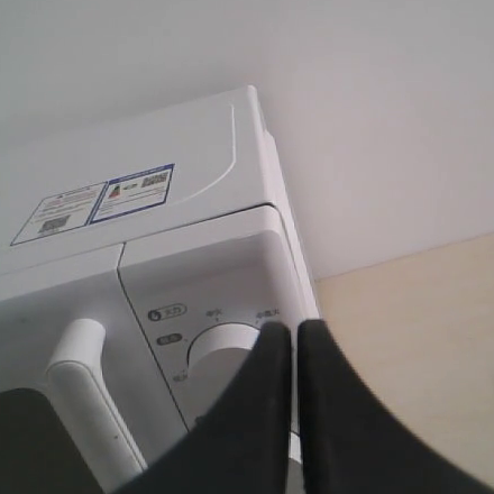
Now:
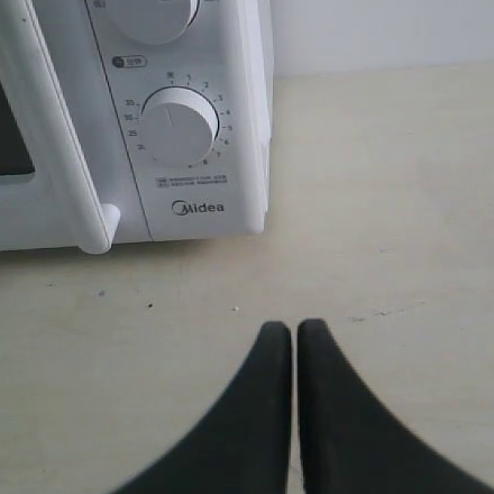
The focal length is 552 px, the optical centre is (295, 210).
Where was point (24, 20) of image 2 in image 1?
[116, 437]
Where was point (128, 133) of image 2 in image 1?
hidden
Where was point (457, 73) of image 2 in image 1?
[488, 248]
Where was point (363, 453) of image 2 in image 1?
on the gripper
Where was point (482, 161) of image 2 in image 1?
out of view
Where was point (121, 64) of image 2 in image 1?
hidden
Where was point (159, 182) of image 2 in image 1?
out of view
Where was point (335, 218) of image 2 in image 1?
hidden
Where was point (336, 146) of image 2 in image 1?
[398, 370]
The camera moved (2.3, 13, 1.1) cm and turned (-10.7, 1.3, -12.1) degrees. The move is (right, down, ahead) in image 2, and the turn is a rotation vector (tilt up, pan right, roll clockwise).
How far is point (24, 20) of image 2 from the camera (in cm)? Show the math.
Match in image 1: (116, 437)
Lens distortion: small
Without the rotation = (116, 437) rotated by (10.7, -1.3, 12.1) degrees = (80, 285)
Disparity in y = 285 - 20 = 265 px
Pixels from centre = 285 - 210 = 75 px
Depth = (focal length * move down - pixels from centre * move ahead) / disparity = (552 * 13 - 75 * 1.1) / 265 = (7176 - 82.5) / 265 = 7093.5 / 265 = 26.8 cm
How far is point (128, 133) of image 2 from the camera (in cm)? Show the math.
Match in image 1: hidden, so can't triangulate
Depth by eye ~ 34.2 cm
